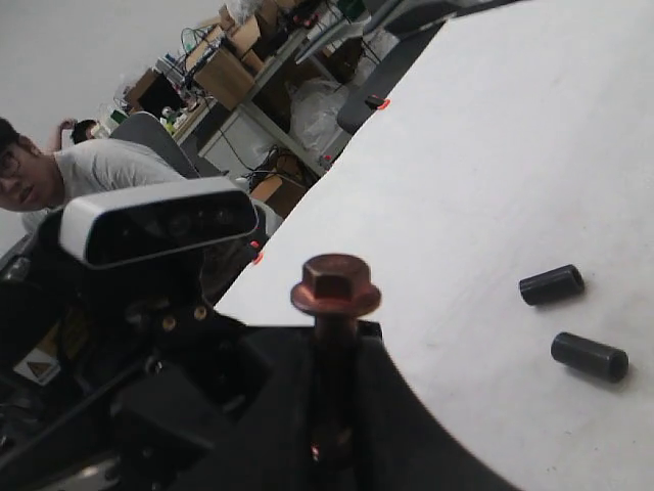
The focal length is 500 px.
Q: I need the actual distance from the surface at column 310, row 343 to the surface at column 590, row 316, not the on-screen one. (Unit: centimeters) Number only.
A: 23.8
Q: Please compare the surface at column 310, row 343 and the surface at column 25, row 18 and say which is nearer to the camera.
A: surface at column 310, row 343
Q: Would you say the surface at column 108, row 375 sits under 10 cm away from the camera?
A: no
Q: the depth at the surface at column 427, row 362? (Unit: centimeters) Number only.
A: 35.7
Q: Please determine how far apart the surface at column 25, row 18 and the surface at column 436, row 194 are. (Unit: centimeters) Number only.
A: 253.5
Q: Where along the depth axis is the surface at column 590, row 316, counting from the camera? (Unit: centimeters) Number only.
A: 29.1
